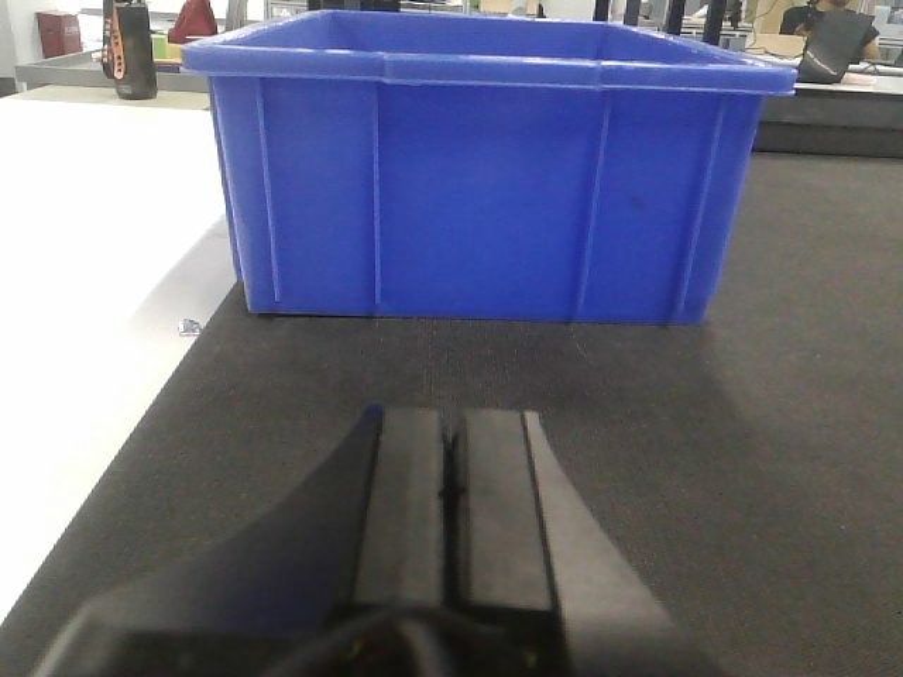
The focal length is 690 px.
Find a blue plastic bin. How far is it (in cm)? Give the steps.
Pixel: (433, 165)
Edge pixels: (220, 159), (743, 175)
Apparent span = √((743 − 220)² + (175 − 159)²) = 523 px
Actual span ≈ 32.1 cm
Depth = focal length × actual span / apparent span = 690 × 32.1 / 523 = 42.3 cm
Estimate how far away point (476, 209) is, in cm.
43.3
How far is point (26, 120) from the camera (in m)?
1.29
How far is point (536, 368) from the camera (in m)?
0.42
